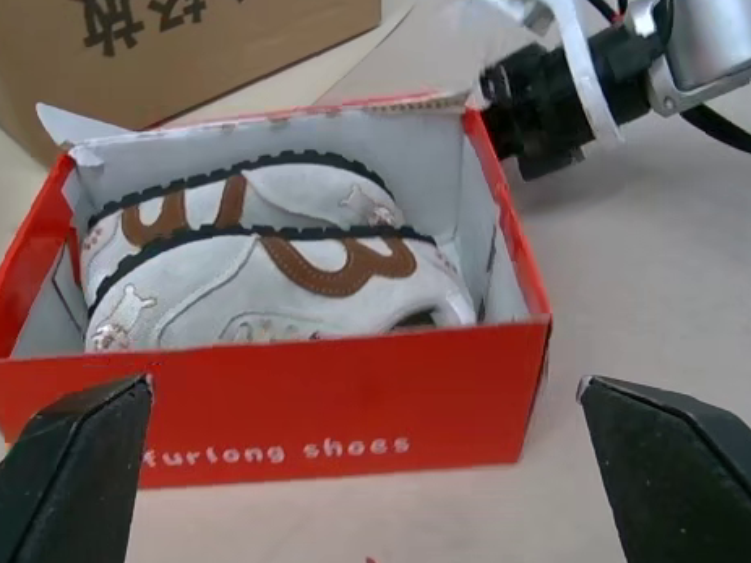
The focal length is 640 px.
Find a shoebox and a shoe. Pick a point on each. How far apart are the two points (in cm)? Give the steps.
Shoebox: at (422, 398), depth ≈ 22.7 cm
Shoe: at (292, 190), depth ≈ 29.6 cm
Difference in the image plane ≈ 10.4 cm
Depth difference = 29.6 − 22.7 = 6.9 cm
Distance = √(difference in the image plane² + depth difference²) = √(10.4² + 6.9²) = 12.5 cm
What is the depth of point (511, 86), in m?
0.32
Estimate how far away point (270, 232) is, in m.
0.25
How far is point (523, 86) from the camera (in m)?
0.32
